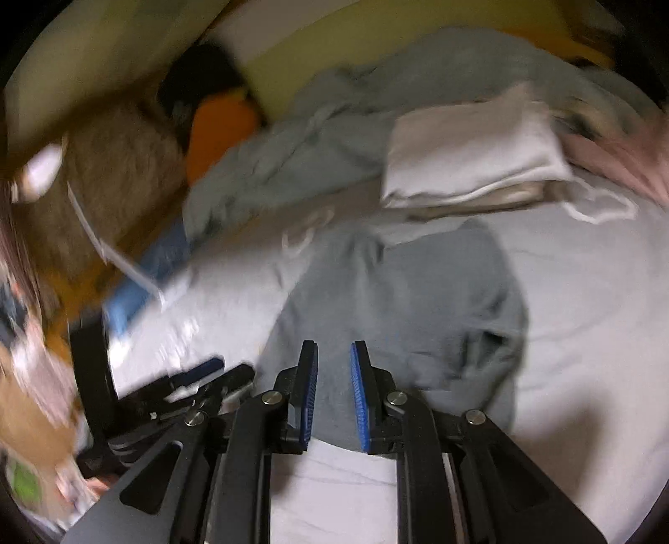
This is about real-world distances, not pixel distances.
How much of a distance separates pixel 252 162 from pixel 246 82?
1.858 ft

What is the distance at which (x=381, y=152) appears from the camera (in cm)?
47.5

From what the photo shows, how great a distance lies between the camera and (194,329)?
1.401 ft

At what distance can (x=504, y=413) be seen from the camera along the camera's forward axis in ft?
0.439

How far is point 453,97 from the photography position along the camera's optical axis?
46.1 cm

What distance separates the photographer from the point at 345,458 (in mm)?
170

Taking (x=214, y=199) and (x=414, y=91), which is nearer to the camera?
(x=414, y=91)

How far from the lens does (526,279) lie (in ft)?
0.636

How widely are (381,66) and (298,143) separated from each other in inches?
17.79

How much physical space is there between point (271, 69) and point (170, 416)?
1.223 metres

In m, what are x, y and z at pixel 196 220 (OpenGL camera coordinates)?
(-0.484, 0.218, -0.800)

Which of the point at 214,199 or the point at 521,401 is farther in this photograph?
the point at 214,199

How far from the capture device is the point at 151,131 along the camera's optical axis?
2.910ft

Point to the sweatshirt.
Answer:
(410, 293)

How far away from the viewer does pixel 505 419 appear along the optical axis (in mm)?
131

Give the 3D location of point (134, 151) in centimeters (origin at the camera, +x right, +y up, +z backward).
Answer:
(-95.6, 62.5, -83.4)

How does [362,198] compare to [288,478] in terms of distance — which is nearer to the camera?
[288,478]
